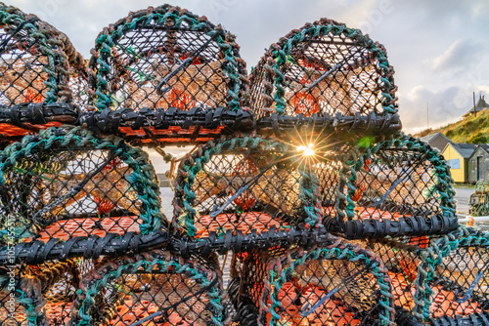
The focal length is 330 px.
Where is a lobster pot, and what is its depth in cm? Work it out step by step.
Position in the image: (167, 75)
Opposite edges: (91, 58), (245, 93)
Span in pixels = √((245 - 91)² + (93 - 58)²) = 158 px
True span ≈ 42.0 cm
Distance = focal length × true span / span in pixels = 330 × 42.0 / 158 = 87.7 cm
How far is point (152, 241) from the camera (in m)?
0.779
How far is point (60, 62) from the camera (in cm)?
81.3
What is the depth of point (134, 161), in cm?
78.2
